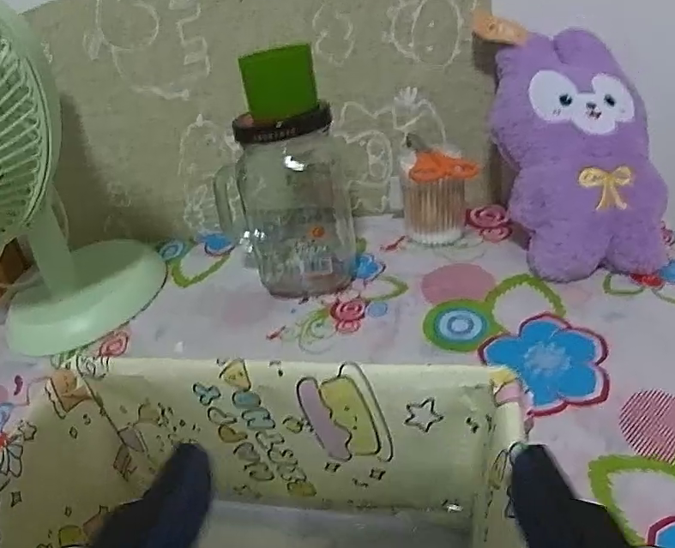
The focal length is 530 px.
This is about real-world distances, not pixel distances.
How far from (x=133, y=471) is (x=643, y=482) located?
10.32 inches

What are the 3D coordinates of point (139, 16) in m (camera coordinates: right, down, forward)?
(-0.189, -0.248, 0.438)

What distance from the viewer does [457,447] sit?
0.632 ft

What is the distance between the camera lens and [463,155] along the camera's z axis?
497 millimetres

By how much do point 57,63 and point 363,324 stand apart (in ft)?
1.341

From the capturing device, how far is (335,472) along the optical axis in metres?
0.209

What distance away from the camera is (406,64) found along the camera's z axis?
45.6 cm

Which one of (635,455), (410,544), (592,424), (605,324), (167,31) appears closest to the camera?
(410,544)

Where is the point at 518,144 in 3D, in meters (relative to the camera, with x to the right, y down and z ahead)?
(0.143, -0.105, 0.396)

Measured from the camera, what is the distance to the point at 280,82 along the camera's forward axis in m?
0.344

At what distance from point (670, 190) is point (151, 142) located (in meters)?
0.554

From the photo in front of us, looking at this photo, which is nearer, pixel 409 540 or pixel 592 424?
pixel 409 540

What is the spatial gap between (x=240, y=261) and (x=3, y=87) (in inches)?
10.62

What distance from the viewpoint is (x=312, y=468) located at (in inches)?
8.33

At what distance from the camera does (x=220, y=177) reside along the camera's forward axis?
0.522m

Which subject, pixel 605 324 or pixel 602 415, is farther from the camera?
pixel 605 324

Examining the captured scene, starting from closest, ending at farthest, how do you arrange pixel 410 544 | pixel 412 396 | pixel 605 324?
pixel 412 396 < pixel 410 544 < pixel 605 324

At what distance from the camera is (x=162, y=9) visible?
17.13 inches

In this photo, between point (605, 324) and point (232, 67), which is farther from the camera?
point (232, 67)

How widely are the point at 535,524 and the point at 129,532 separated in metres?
0.075

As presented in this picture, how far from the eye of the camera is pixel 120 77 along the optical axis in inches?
18.47

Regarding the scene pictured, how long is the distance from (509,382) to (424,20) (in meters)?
0.374

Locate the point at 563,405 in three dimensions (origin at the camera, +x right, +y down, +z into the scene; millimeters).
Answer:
(130, 74, 278)
